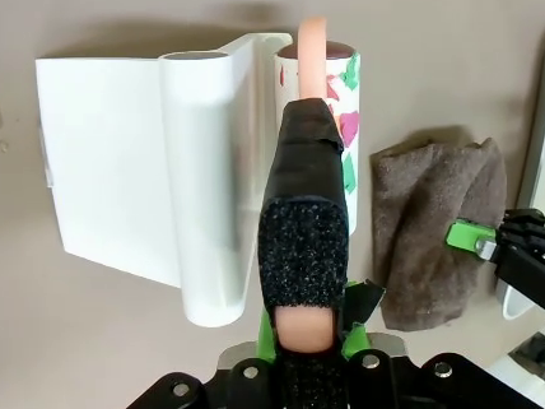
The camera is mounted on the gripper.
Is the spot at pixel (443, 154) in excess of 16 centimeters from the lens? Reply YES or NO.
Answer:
YES.
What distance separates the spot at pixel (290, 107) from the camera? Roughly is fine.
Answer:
16 centimeters.
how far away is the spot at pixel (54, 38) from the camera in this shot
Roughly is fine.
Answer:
19 centimeters.
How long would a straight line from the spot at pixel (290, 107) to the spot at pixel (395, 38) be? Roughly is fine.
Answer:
17 centimeters.
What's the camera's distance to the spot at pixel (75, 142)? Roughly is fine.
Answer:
20 centimeters.
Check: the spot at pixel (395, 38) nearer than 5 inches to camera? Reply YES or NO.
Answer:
NO.
